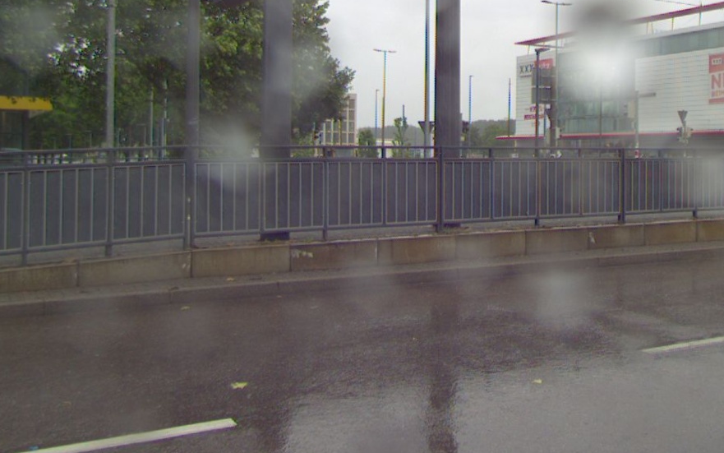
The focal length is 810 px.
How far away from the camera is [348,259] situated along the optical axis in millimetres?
8633

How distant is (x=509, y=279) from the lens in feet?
30.5

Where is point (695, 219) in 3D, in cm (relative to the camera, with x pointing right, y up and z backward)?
(467, 9, -1102)

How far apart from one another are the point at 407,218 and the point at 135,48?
3294 centimetres

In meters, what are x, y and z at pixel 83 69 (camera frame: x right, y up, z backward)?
(-12.62, 6.93, -37.57)

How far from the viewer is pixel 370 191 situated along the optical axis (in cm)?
884

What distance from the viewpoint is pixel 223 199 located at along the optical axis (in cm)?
811

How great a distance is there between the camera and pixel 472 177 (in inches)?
372

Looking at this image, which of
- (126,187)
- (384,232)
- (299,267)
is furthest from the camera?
(384,232)

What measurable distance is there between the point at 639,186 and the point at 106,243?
678 centimetres

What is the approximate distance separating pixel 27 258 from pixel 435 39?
4972 millimetres

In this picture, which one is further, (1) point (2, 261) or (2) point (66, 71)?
(2) point (66, 71)

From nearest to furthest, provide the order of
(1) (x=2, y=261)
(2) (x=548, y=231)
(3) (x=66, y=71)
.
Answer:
(1) (x=2, y=261)
(2) (x=548, y=231)
(3) (x=66, y=71)

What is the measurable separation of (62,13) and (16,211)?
93.9 feet

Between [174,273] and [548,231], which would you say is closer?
[174,273]

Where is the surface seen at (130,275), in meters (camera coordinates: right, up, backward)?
(-2.09, -0.40, -7.66)

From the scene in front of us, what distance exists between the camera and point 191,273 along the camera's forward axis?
7.84 metres

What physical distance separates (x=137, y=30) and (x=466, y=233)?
3016 centimetres

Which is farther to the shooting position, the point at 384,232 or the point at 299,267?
the point at 384,232

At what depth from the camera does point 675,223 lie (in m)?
10.9

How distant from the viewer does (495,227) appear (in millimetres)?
9500

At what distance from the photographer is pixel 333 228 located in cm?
892

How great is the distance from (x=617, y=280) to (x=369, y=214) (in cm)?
366
